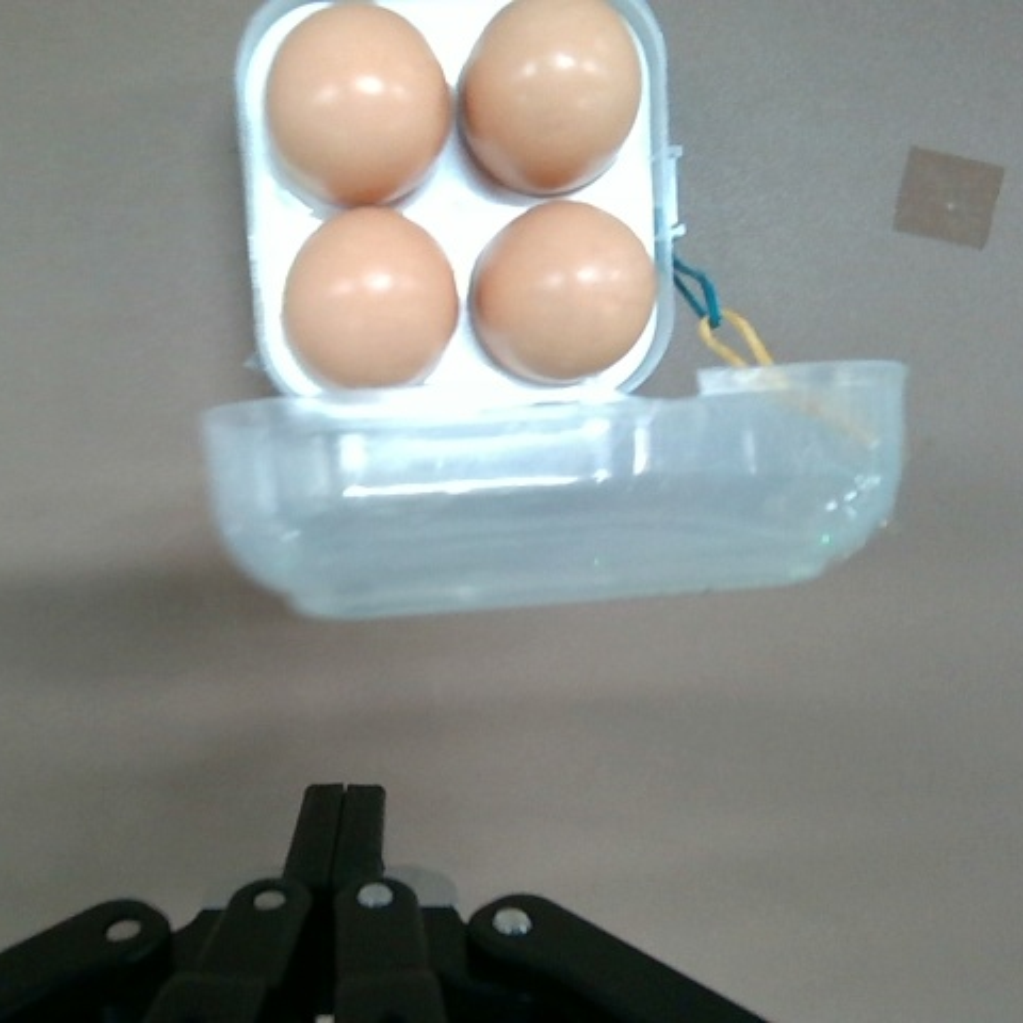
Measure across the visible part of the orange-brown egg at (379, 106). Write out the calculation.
True span ≈ 4.0 cm
Endpoints: (265, 106), (450, 106)
Span in the image = 450 - 265 = 185 px
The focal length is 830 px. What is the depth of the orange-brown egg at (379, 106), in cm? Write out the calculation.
Depth = focal length · true span / span in the image = 830 · 4.0 / 185 = 17.9 cm
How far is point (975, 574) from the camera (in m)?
0.25
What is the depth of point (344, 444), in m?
0.19
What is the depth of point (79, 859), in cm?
24.7
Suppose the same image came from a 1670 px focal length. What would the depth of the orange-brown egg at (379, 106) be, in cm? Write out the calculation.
Depth = focal length · true span / span in the image = 1670 · 4.0 / 185 = 36.1 cm
